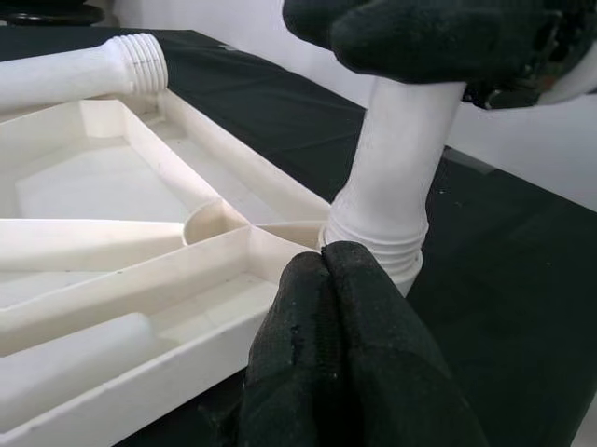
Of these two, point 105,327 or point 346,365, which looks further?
point 105,327

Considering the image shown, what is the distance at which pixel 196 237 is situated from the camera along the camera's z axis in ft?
0.72

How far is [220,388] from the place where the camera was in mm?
165

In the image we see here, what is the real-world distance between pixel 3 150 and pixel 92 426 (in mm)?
243

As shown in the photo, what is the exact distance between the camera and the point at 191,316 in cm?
19.5

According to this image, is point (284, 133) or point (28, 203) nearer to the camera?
point (28, 203)

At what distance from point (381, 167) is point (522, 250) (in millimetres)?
207

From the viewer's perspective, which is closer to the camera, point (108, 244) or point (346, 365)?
point (346, 365)

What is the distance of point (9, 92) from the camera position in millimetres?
286

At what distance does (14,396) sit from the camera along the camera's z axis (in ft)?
0.38

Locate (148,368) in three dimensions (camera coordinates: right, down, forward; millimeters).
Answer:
(-52, 49, 129)

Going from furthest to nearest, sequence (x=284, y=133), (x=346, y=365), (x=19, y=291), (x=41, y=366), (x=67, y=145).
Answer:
(x=284, y=133)
(x=67, y=145)
(x=19, y=291)
(x=41, y=366)
(x=346, y=365)

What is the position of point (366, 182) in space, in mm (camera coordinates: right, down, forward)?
(29, -19, 178)

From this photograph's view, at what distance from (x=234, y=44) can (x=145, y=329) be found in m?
0.72

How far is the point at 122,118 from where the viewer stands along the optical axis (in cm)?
32.9

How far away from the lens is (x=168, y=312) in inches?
7.65

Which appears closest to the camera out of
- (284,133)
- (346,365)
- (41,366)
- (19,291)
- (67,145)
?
(346,365)

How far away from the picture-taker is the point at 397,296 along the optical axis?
7.1cm

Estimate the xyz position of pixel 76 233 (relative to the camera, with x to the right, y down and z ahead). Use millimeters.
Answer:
(-119, 5, 198)

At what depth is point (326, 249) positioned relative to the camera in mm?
93

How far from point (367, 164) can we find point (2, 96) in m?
0.28

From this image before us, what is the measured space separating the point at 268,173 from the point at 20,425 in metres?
0.21

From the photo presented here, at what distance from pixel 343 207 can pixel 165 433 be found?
4.79 inches
